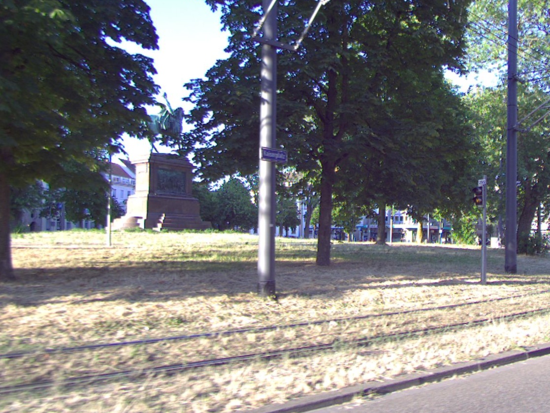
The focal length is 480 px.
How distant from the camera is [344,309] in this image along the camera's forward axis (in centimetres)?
932

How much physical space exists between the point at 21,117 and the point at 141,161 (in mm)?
27908

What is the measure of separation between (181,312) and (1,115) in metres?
5.00

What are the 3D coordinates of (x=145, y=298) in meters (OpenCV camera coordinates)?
(-2.39, 1.66, 9.32)

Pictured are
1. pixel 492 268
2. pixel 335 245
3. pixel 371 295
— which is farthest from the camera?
pixel 335 245

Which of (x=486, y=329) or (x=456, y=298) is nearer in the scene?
(x=486, y=329)

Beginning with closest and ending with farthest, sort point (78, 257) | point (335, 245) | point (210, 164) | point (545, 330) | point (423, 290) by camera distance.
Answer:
point (545, 330), point (423, 290), point (210, 164), point (78, 257), point (335, 245)

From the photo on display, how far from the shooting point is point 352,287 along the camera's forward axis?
36.4 ft

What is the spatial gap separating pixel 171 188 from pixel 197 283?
29661 millimetres

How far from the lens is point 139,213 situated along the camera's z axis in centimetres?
3754

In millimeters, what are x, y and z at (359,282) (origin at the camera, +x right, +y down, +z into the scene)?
(2144, 1821, 11966)

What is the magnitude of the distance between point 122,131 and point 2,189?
2.77 m

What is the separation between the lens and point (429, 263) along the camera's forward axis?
17.1 metres

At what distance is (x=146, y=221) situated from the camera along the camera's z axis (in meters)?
36.6

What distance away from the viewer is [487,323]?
25.6ft

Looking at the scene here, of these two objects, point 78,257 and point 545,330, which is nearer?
point 545,330

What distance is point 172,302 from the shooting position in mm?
8962

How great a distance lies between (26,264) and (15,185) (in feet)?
11.1

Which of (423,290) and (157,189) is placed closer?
(423,290)

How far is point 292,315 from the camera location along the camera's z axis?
349 inches

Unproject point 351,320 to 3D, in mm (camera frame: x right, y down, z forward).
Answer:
(1331, 1883, 8203)

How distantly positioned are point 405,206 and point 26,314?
12.5 metres

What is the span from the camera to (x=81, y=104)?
40.9ft
